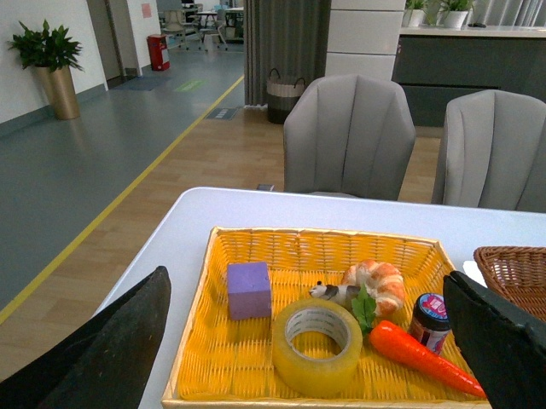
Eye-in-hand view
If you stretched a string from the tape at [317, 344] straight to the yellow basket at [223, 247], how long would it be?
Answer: 8.4 inches
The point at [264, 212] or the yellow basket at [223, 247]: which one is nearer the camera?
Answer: the yellow basket at [223, 247]
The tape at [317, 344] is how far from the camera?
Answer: 18.3 inches
